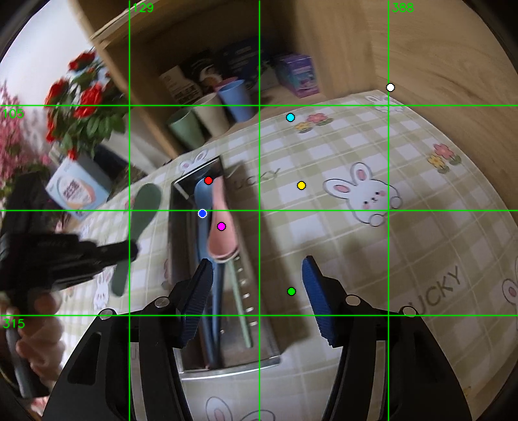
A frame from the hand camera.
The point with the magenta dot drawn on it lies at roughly 0.235 metres from the camera.
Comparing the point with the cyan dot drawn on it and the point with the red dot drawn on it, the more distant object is the point with the cyan dot drawn on it.
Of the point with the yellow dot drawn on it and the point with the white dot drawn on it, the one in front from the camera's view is the point with the yellow dot drawn on it.
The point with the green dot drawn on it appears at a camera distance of 0.185 metres.
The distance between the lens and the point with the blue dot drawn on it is 0.272 metres.
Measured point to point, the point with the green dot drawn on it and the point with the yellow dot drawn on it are 0.140 metres apart.
